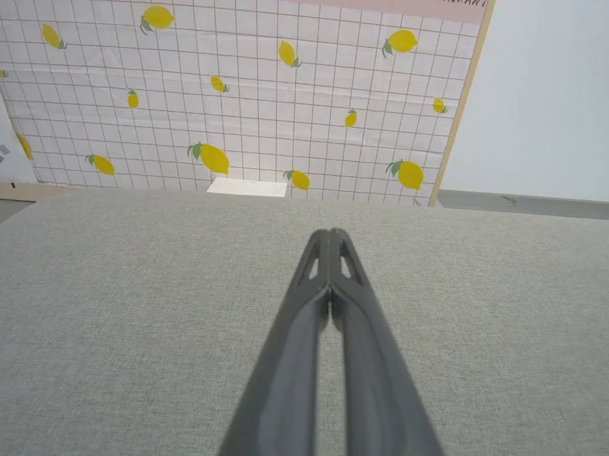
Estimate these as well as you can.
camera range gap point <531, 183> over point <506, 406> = 0.92 metres
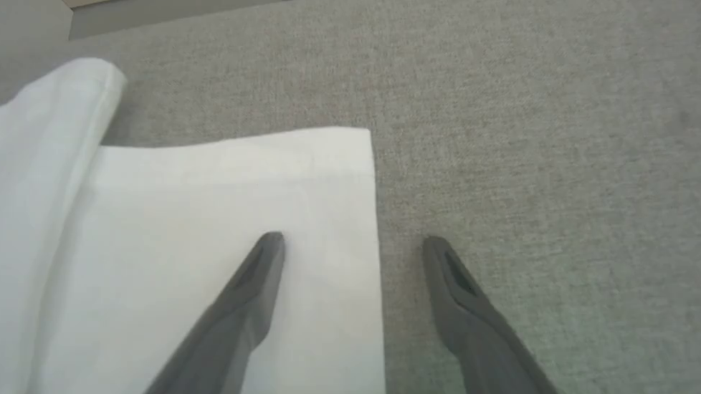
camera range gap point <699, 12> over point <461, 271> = 0.05 metres
